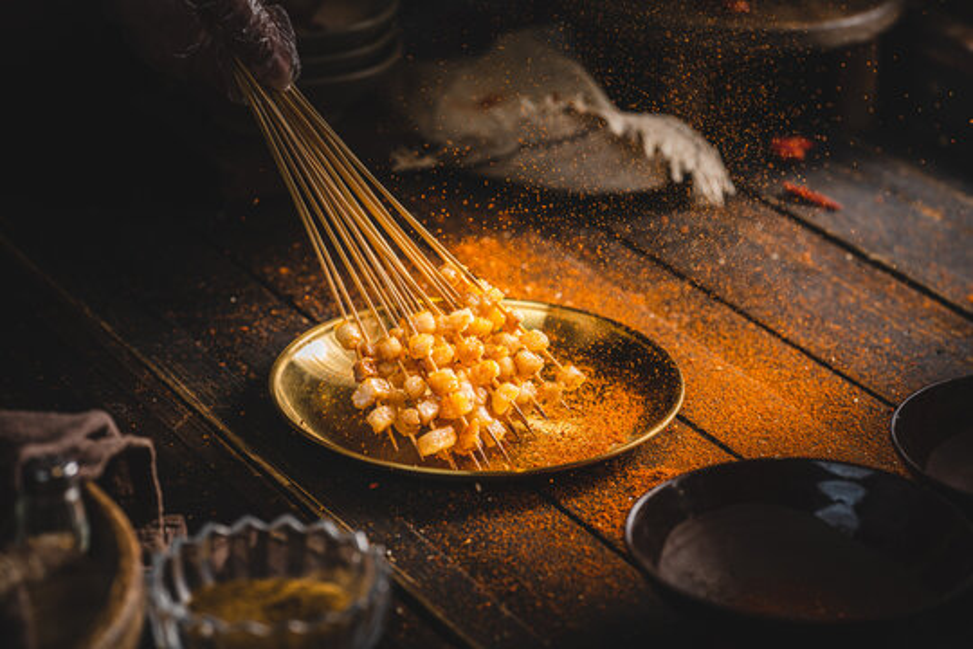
> How much is the distance from the bundle of skewers seen at (409, 301) to the brass plate seen at (570, 336)?
around 9.8 cm
> What is the real-world size of the brass plate seen at (570, 336) at its longest?
around 22.4 cm
> For this photo, is the cloth napkin seen at (548, 127) or the brass plate seen at (570, 336) closer to the camera?
the brass plate
> The bundle of skewers is how far from the camera?
around 94.3 cm
